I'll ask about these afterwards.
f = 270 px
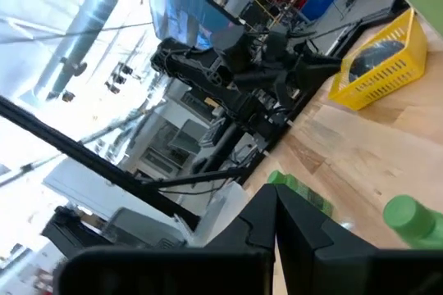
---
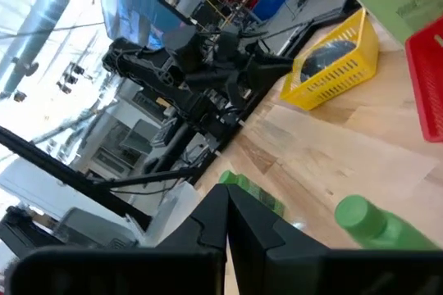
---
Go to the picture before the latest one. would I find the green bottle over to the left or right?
Right.
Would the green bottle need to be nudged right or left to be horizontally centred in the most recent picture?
Left.
